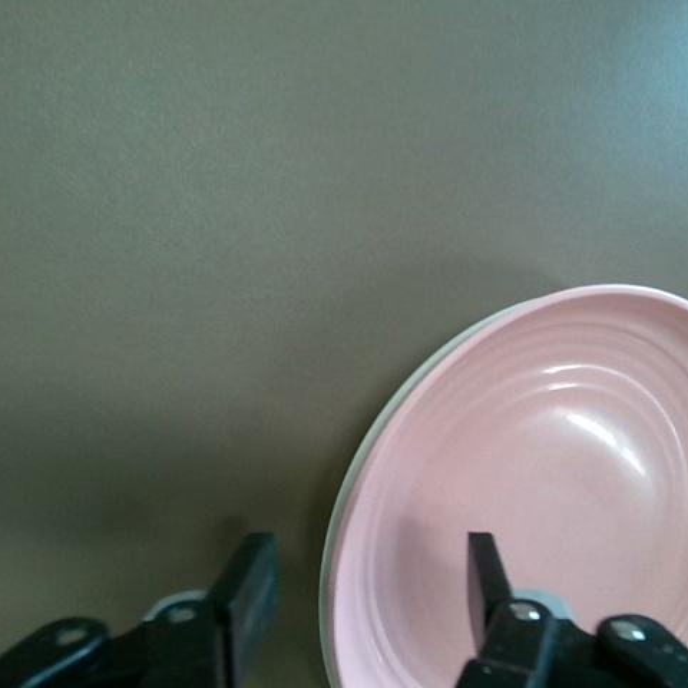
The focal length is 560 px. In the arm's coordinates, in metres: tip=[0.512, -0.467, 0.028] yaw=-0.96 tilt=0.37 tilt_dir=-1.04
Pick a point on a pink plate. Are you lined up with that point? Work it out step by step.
Pink plate: at (586, 475)
Spot straight below the gripper: (369, 559)
Gap right in the picture ≈ 0.082 m
Gap up in the picture ≈ 0.012 m
Picture right, in the arm's axes = (cos(yaw), sin(yaw)) = (cos(-0.96), sin(-0.96)) = (0.574, -0.819)
Picture up, in the arm's axes = (-sin(yaw), cos(yaw)) = (0.819, 0.574)
Move = gap right × picture right + gap up × picture up = 0.082 × (0.574, -0.819) + 0.012 × (0.819, 0.574) = (0.057, -0.060) m
Target = tip + move = (0.512, -0.467) + (0.057, -0.060) = (0.569, -0.527) m
Length of the move = √(0.057² + (-0.060)²) = 0.083 m
Lined up (within 0.02 m)? 0.083 ≥ 0.02, so no
